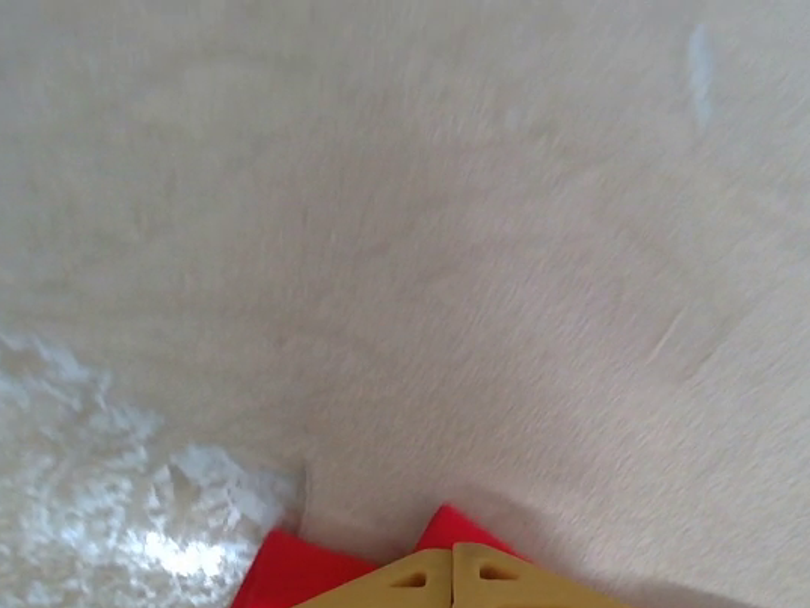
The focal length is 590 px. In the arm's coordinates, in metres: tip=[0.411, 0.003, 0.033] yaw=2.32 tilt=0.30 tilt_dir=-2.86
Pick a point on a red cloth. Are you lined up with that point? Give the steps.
Red cloth: pixel (291, 572)
Spot straight below the gripper: (441, 540)
Gap right in the picture ~ -0.026 m
Gap up in the picture ~ -0.003 m
Picture right, in the arm's axes = (cos(yaw), sin(yaw)) = (cos(2.32), sin(2.32)) = (-0.681, 0.732)
Picture up, in the arm's axes = (-sin(yaw), cos(yaw)) = (-0.732, -0.681)
Move = gap right * picture right + gap up * picture up = -0.026 * (-0.681, 0.732) + (-0.003) * (-0.732, -0.681) = (0.020, -0.017) m
New position = tip + move = (0.411, 0.003) + (0.020, -0.017) = (0.431, -0.014) m
Length of the move = sqrt(0.020**2 + (-0.017)**2) = 0.026 m
Lined up (within 0.02 m)? 0.026 >= 0.02, so no
